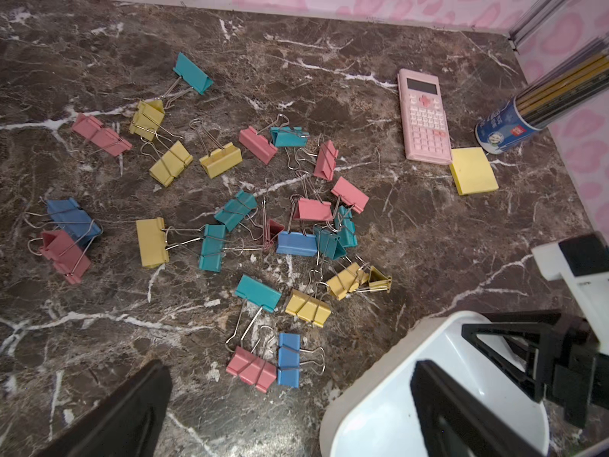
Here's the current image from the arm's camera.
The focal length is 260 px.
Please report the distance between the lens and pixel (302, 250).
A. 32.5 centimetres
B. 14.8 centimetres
A

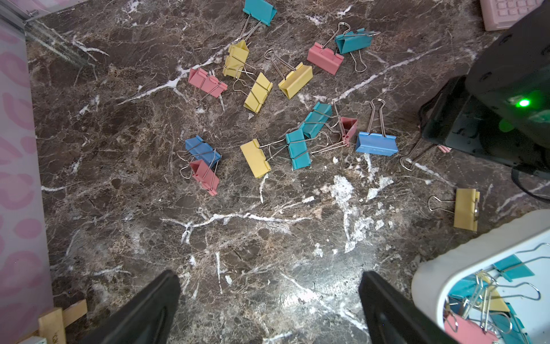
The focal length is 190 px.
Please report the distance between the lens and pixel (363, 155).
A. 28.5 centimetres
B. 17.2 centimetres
A

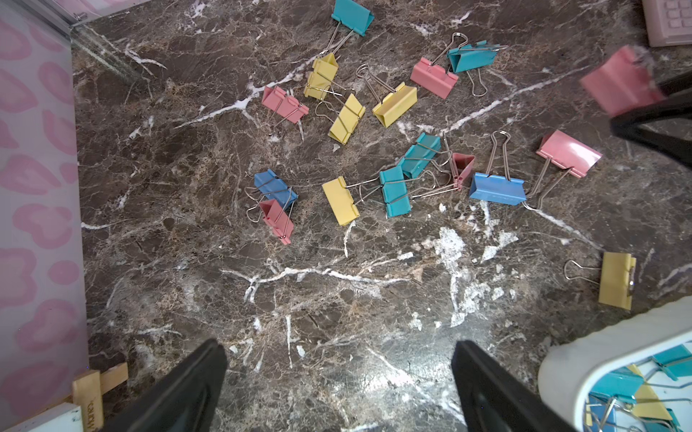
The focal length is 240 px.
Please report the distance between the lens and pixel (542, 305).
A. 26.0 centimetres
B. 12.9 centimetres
A

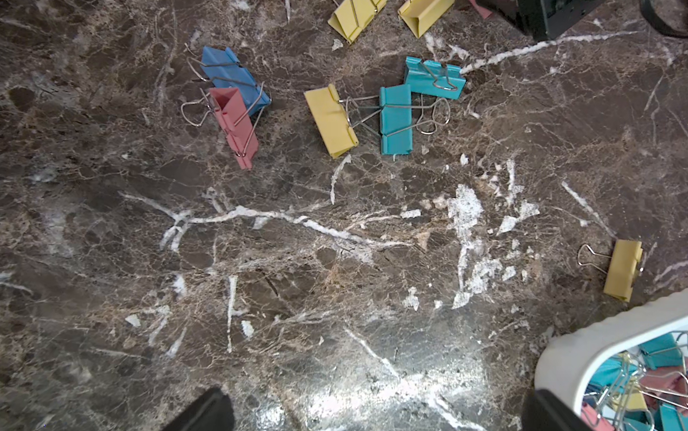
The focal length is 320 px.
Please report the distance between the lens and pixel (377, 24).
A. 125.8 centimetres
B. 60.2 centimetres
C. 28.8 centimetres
C

